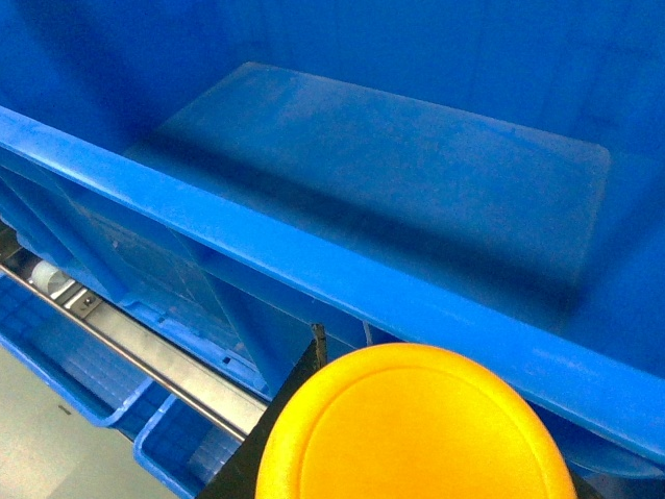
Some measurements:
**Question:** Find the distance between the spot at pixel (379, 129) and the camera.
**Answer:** 15.5 inches from the camera.

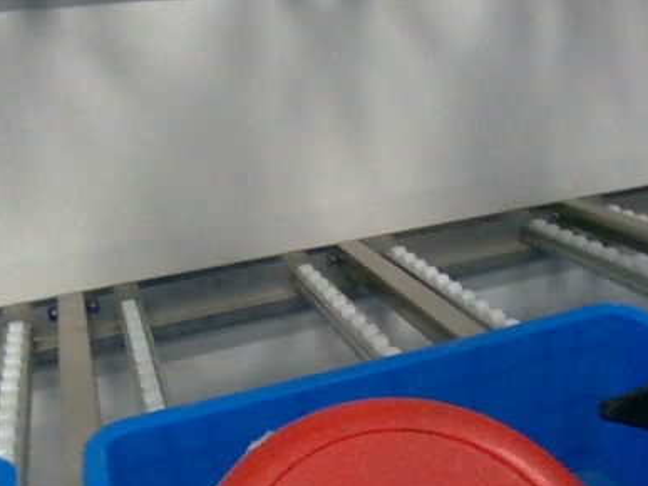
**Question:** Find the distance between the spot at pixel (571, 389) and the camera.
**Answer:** 21.5 inches from the camera.

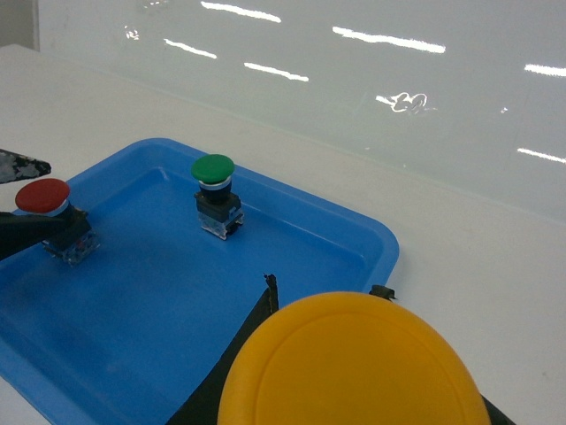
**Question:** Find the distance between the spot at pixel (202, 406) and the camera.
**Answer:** 2.7 inches from the camera.

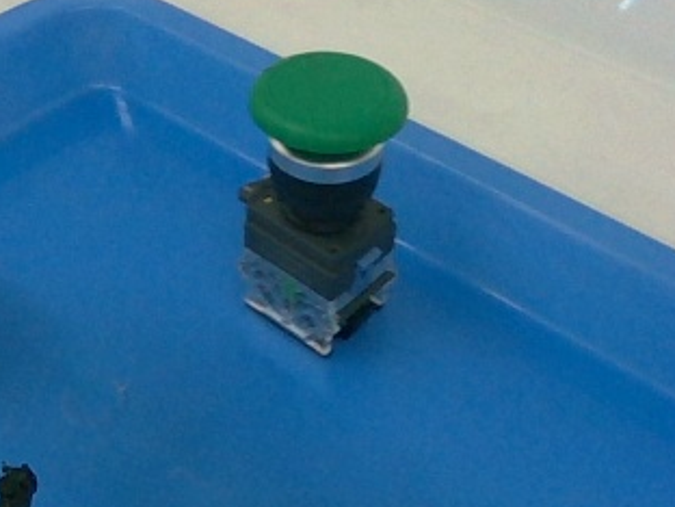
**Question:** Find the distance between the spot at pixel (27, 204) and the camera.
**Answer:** 11.3 inches from the camera.

